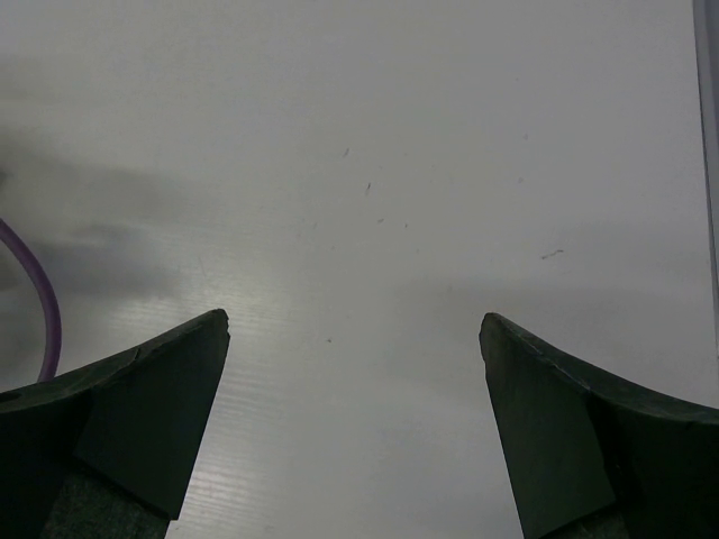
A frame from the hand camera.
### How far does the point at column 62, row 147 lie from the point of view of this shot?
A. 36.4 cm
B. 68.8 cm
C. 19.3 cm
A

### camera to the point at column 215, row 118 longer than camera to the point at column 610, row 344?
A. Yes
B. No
A

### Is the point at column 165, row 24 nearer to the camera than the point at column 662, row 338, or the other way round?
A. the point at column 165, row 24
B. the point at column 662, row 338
B

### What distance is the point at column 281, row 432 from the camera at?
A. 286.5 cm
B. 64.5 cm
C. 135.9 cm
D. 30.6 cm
D

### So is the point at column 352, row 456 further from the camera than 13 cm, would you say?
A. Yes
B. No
A

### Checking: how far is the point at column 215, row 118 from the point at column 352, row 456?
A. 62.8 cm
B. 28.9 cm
B

